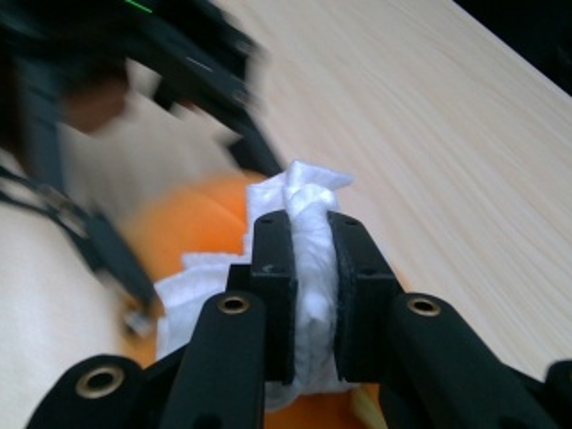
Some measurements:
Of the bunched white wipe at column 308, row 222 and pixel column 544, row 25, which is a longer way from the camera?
Pixel column 544, row 25.
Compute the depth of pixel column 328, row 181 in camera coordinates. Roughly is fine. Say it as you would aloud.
Thirteen centimetres.
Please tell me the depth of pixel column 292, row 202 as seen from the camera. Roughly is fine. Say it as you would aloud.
Eleven centimetres.
